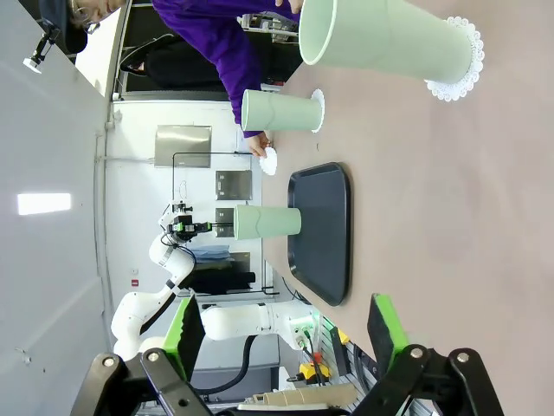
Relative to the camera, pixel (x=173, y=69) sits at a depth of 2.1 meters.
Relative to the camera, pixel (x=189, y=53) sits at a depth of 2.1 meters.
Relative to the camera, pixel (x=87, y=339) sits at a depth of 3.1 meters.
